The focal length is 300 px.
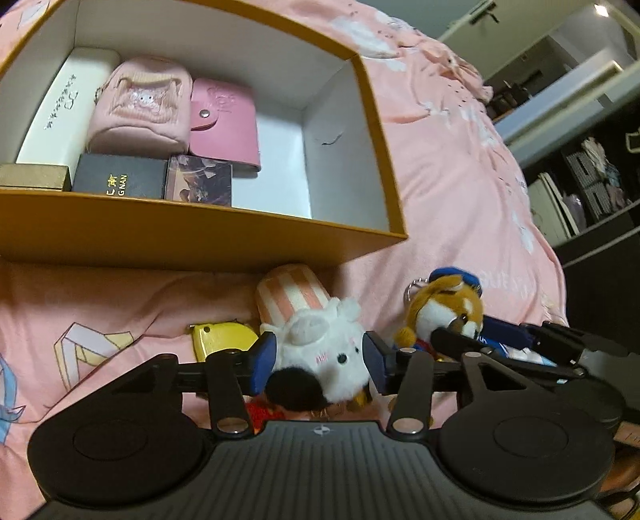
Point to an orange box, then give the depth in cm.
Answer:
(199, 236), 15.3 cm

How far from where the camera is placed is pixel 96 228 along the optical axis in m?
0.119

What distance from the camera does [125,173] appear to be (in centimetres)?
17.3

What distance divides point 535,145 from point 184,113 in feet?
7.257

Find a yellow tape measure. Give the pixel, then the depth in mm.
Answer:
[219, 340], 206 mm

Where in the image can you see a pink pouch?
(139, 108)

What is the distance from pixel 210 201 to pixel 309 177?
0.425 ft

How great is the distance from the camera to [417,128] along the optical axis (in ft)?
1.353

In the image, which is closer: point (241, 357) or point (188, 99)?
point (241, 357)

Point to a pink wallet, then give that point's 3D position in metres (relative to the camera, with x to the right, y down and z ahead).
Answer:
(223, 124), at (-0.091, -0.135, 0.246)

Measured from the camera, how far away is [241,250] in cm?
18.5

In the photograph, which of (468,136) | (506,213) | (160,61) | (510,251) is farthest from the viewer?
(468,136)

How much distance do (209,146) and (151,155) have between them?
2.16 inches

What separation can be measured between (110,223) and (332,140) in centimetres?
22.6

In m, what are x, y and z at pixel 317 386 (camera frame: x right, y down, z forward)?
(-0.003, 0.075, 0.182)

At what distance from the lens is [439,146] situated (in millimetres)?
365

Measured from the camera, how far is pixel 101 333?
0.158 m

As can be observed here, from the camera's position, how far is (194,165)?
217 millimetres

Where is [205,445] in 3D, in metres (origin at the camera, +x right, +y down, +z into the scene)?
(-0.025, 0.038, 0.054)

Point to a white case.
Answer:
(59, 108)

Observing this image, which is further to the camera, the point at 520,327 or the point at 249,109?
the point at 249,109

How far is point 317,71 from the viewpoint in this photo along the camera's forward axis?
0.273m
